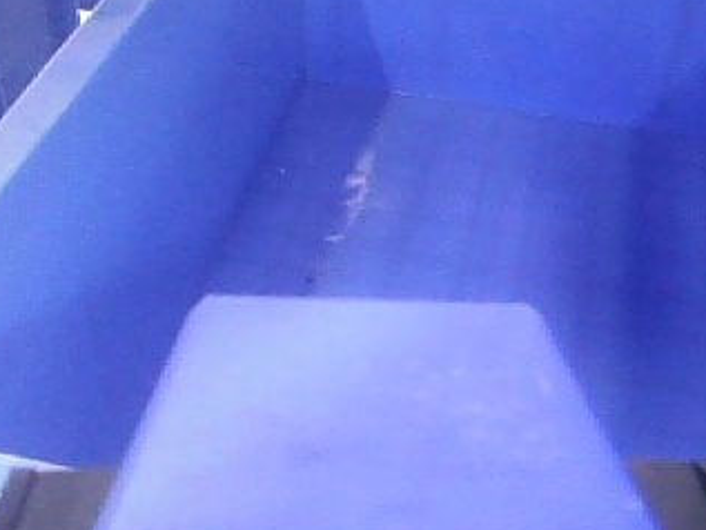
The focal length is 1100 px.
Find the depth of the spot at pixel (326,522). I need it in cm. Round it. 8 centimeters
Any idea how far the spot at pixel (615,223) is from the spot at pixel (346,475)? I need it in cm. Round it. 53 centimeters
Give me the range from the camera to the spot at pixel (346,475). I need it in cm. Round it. 9 centimeters
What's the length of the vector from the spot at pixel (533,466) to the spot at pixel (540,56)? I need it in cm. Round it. 58 centimeters
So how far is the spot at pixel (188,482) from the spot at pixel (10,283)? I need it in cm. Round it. 29 centimeters
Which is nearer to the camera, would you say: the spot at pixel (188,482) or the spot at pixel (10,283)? the spot at pixel (188,482)
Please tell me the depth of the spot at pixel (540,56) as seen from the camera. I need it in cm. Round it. 64 centimeters
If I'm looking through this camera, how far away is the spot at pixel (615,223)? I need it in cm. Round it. 59 centimeters
